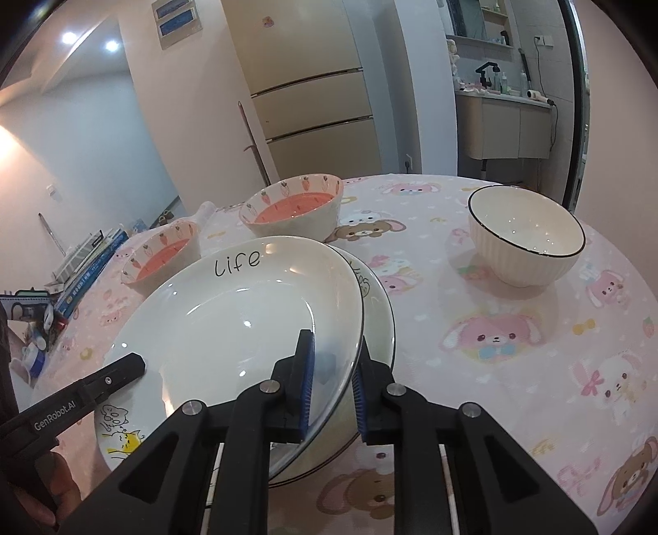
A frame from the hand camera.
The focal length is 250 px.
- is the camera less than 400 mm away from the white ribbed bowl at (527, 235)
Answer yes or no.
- Yes
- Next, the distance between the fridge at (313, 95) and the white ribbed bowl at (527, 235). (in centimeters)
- 107.4 cm
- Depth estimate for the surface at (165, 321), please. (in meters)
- 0.184 m
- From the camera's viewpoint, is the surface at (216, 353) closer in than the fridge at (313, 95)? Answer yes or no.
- Yes
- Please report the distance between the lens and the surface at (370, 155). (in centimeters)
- 111.6 cm
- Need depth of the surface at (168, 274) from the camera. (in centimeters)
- 23.2 cm
